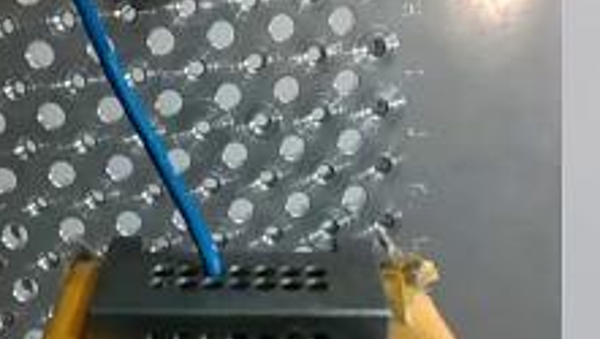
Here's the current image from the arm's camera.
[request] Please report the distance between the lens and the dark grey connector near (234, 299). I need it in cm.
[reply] It's roughly 11.8 cm from the lens.
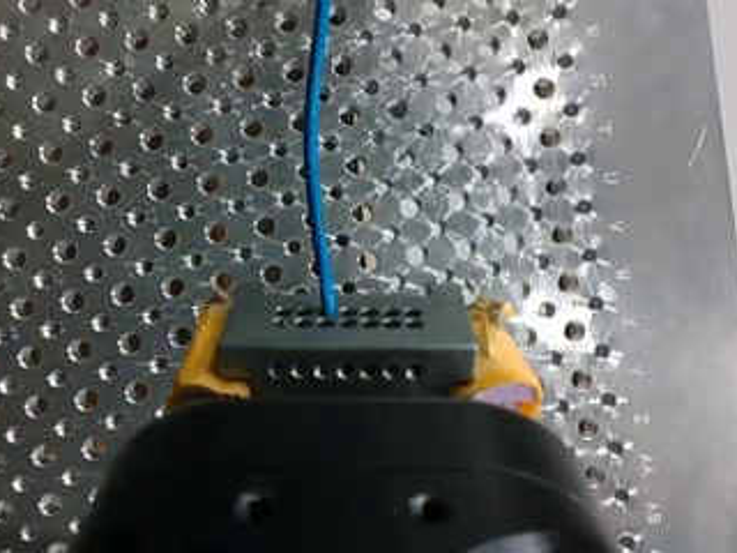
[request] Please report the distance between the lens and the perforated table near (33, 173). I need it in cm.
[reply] It's roughly 27.5 cm from the lens.
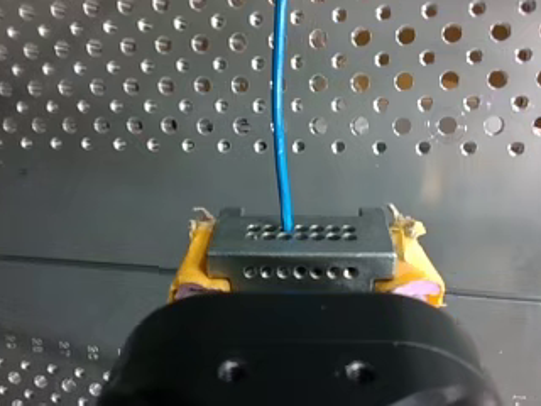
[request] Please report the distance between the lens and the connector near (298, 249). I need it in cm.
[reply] It's roughly 11.6 cm from the lens.
